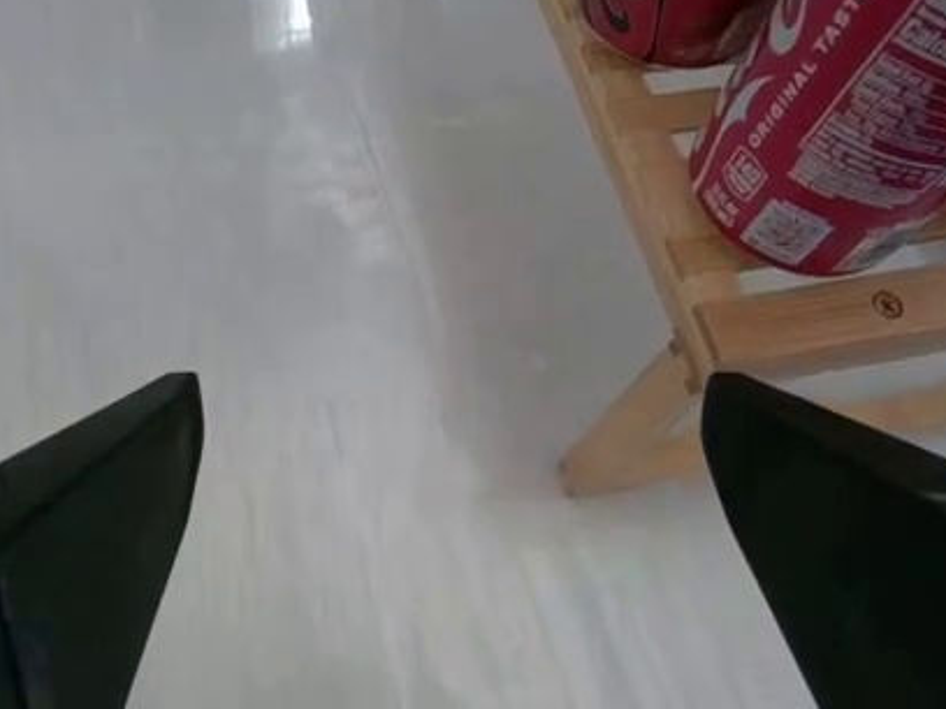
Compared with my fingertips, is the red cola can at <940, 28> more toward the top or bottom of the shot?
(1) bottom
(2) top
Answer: (2) top
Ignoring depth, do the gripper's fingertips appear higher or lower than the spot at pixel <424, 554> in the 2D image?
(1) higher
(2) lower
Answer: (1) higher
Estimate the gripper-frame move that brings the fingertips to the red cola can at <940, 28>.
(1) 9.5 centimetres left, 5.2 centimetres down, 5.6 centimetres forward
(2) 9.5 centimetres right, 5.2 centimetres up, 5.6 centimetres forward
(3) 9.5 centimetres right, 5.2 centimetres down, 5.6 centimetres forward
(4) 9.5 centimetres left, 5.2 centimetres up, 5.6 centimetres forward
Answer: (2) 9.5 centimetres right, 5.2 centimetres up, 5.6 centimetres forward
